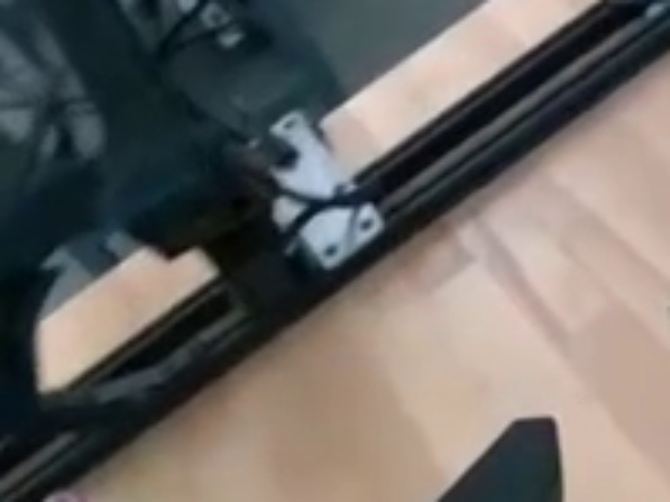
Prompt: how far away is the surface at x=432, y=75 from the camera in this shot
Answer in cm. Round it. Digits only.
Response: 90

Prompt: Give an estimate of the distance between the surface at x=550, y=352 and the surface at x=432, y=75. Answer in cm. Round it. Digits only.
Response: 32

Prompt: Checking: how far is the surface at x=207, y=412 from my camera right now (cm)? Round it. Digits only.
Response: 78

